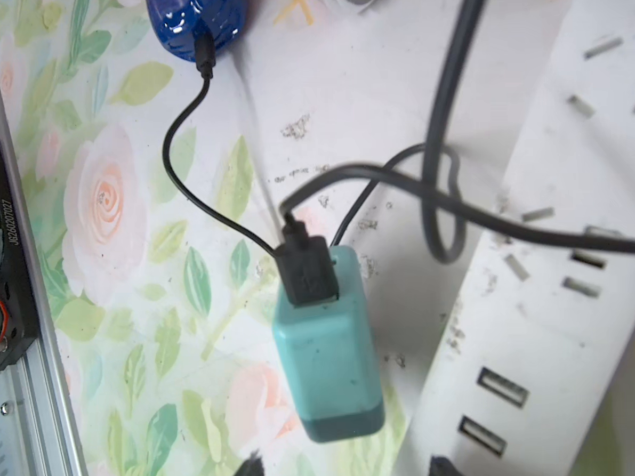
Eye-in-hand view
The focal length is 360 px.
Question: Estimate depth: the point at 552,64. Measure in meters. Digits only.
Answer: 0.095

Question: For this photo, is the point at 291,378 or the point at 217,369 closer to the camera?
Answer: point at 291,378

Question: Which has the larger distance to the camera, the point at 402,252 or the point at 215,355?
Answer: point at 215,355

Question: Is the camera more than 0.087 m away from the point at 323,9? Reply YES or NO.
Answer: YES

